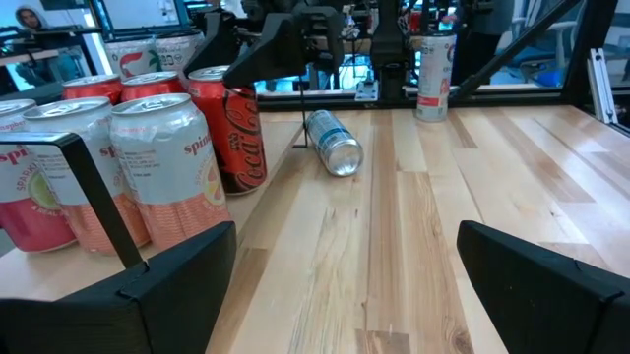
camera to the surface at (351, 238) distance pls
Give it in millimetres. 356 mm
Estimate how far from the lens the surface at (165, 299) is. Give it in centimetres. 6.6 cm
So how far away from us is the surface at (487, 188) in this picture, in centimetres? 42.1 cm
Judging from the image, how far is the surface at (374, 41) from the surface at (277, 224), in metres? 0.449 m
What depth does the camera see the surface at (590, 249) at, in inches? 12.3 in
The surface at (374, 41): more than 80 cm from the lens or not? no
